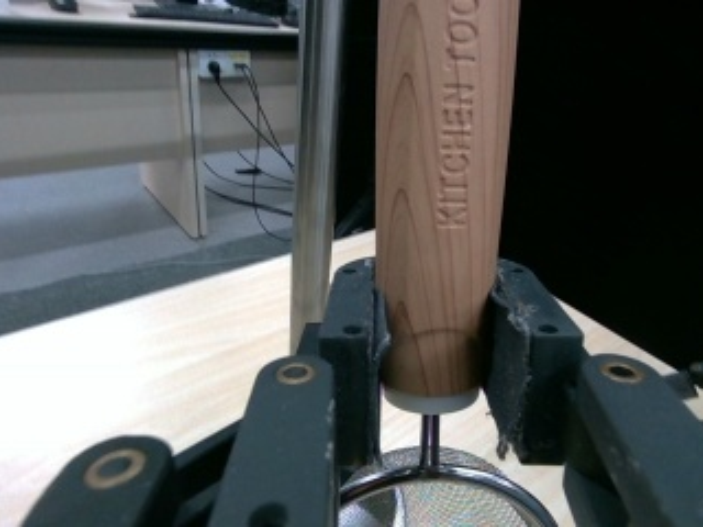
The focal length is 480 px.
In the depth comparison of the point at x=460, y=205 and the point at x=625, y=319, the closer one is the point at x=460, y=205.
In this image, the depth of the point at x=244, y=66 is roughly 1.56 m.
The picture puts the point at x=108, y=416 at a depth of 0.38 m.
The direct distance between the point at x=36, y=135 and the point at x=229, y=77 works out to 0.56 m.
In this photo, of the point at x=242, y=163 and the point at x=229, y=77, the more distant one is the point at x=242, y=163.
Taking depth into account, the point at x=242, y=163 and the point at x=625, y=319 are 1.94 m apart.
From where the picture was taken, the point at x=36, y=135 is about 1.35 m away.
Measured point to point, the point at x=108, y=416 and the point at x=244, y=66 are 1.41 m apart.
